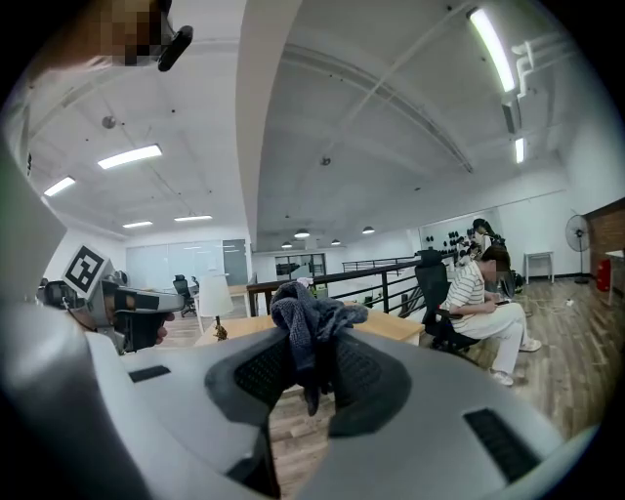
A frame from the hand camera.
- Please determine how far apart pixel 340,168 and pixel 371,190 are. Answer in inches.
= 67.4
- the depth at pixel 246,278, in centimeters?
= 492.4
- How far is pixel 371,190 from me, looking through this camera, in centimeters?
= 446.9
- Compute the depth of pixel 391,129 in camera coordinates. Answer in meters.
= 2.078
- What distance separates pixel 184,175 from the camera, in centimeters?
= 260.0
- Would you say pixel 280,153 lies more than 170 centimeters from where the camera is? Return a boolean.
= true
